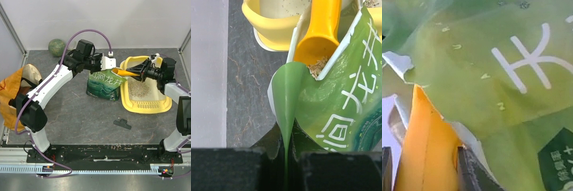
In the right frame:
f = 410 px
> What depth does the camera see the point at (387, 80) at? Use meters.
From the viewpoint of this photo, the point at (387, 80) is 0.222m away.
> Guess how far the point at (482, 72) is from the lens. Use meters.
The camera is separated from the point at (482, 72) by 0.171m.
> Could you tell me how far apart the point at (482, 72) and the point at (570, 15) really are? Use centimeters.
The point at (570, 15) lies at a distance from the point at (482, 72) of about 5.1cm.
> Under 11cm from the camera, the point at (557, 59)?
nope
